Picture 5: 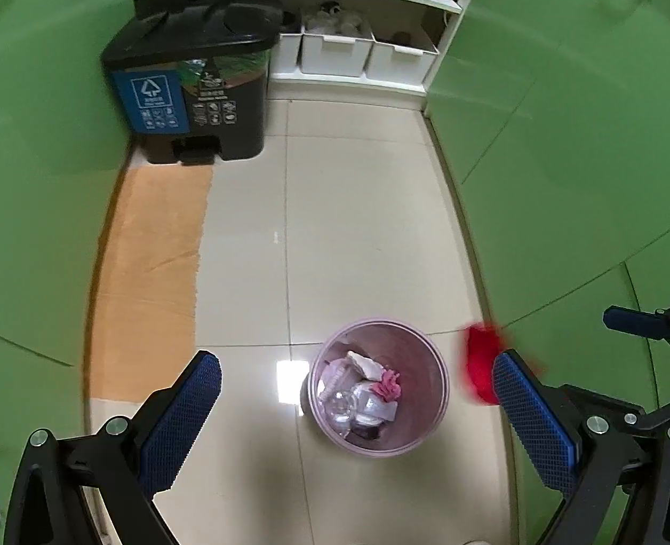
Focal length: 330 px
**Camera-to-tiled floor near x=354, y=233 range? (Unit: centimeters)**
78.5

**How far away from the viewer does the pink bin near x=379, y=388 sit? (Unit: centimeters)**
59.3

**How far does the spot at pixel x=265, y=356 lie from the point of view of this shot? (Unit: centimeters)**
64.3

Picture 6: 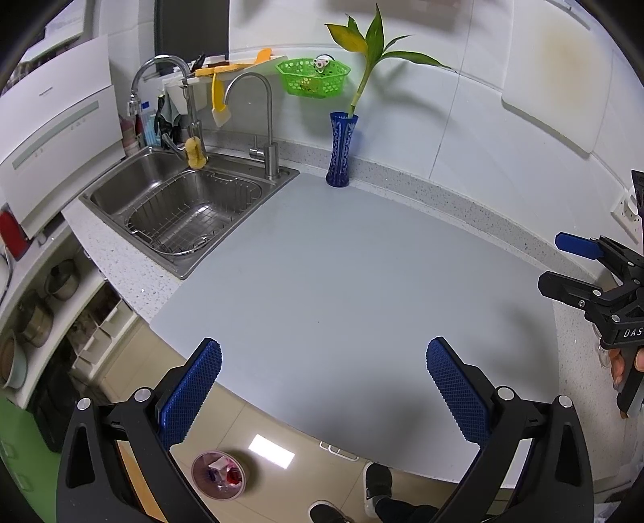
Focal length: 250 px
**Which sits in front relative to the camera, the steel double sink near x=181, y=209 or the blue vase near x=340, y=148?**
blue vase

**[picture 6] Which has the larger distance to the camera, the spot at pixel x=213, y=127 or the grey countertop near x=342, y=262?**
spot at pixel x=213, y=127

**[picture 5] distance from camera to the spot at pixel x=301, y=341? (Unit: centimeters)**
66.6

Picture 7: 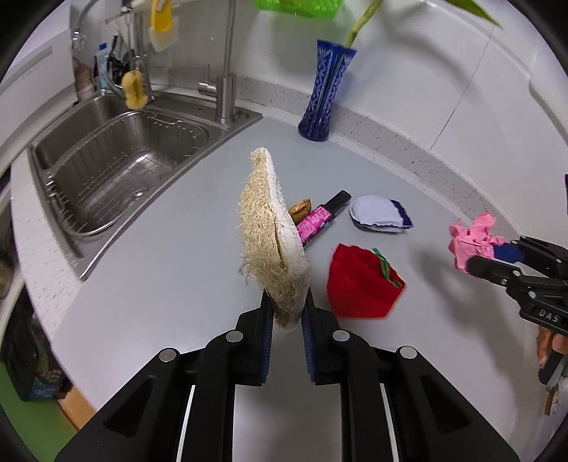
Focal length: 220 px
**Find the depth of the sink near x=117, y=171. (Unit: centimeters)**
40.7

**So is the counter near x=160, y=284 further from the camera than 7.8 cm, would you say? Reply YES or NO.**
YES.

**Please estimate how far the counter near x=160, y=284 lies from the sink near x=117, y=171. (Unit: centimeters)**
43.3

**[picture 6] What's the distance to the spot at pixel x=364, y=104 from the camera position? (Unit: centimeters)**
45.6

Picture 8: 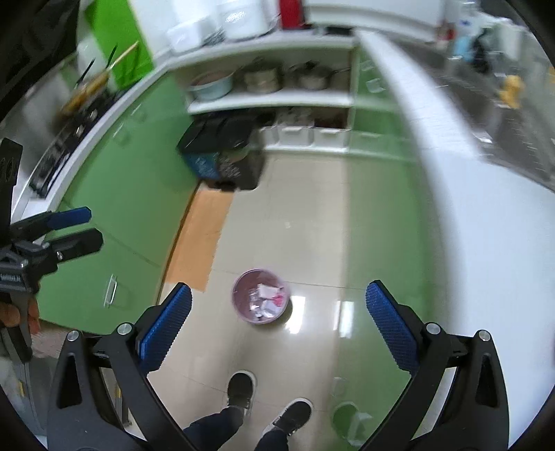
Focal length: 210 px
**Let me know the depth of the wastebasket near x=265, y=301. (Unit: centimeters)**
88.4

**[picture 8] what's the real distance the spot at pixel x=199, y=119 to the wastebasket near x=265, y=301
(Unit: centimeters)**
106.0

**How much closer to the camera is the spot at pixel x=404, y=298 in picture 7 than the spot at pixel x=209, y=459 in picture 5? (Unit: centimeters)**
32.1

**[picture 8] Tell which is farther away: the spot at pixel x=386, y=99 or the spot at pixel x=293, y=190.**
spot at pixel x=293, y=190

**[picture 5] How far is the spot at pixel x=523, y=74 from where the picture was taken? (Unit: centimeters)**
50.2

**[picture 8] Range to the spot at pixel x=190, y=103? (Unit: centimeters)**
104.8

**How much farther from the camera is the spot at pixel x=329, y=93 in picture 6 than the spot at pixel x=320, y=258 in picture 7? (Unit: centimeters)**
17.8

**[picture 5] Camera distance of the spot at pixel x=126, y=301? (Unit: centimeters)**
63.6

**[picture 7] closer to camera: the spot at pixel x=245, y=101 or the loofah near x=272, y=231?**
loofah near x=272, y=231

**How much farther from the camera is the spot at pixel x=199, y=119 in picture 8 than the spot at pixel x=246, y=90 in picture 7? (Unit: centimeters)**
71.6

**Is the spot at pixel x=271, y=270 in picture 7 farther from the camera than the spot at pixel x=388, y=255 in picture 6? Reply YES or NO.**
NO.

